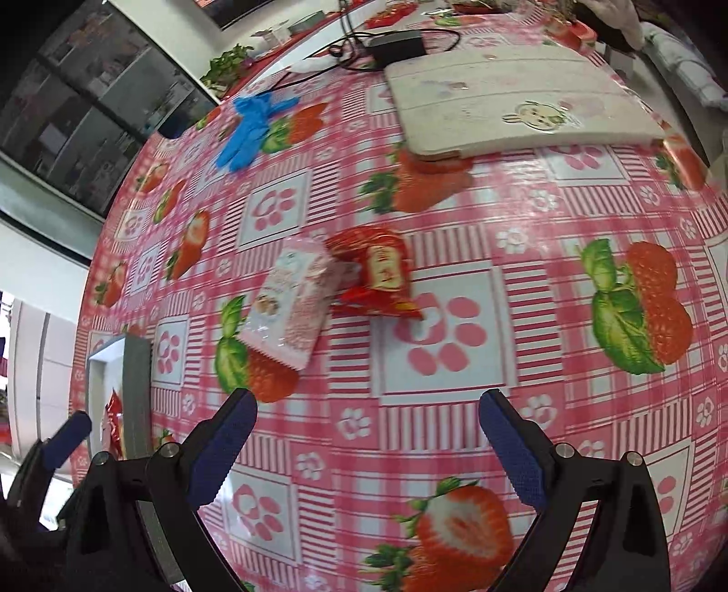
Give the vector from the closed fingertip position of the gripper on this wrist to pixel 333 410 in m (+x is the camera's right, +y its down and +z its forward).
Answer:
(-0.020, 0.019, 0.021)

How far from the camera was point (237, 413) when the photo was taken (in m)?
0.09

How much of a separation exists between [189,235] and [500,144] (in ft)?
1.03

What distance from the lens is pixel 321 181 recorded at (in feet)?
0.68

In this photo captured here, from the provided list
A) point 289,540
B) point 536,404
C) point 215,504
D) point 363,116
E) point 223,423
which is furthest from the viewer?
point 363,116

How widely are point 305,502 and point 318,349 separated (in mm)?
97

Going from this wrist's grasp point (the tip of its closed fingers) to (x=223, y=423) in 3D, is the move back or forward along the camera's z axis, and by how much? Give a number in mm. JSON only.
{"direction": "back", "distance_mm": 49}

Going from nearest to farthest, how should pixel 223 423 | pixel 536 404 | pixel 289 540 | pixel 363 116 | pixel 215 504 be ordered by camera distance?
pixel 223 423 < pixel 536 404 < pixel 289 540 < pixel 215 504 < pixel 363 116

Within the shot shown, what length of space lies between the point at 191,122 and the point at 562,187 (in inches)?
72.37

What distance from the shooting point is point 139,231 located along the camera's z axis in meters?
0.37

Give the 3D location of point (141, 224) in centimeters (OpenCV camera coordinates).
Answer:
(-40.9, -15.8, 37.1)

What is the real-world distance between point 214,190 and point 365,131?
19.1 cm

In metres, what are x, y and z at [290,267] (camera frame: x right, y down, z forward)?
(-0.047, -0.028, 0.167)

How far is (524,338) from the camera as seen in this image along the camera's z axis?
0.12 m

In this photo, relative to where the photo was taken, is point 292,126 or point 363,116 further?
point 292,126

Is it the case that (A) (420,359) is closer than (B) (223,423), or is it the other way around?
(B) (223,423)

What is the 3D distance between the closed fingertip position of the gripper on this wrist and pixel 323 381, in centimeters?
3.8

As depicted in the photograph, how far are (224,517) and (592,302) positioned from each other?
28.7cm

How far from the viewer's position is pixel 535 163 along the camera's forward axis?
0.481 feet

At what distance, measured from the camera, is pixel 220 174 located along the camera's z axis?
11.09 inches

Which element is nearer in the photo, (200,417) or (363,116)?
(200,417)

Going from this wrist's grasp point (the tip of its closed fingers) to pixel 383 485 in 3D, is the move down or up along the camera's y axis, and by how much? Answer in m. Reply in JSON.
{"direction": "down", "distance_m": 0.055}

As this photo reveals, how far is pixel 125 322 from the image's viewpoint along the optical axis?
29.1 centimetres

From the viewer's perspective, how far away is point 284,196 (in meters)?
0.22

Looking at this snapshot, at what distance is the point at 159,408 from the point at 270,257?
19.3 centimetres

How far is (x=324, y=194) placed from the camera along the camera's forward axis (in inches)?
7.95

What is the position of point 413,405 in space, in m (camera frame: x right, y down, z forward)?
(0.024, 0.047, 0.136)
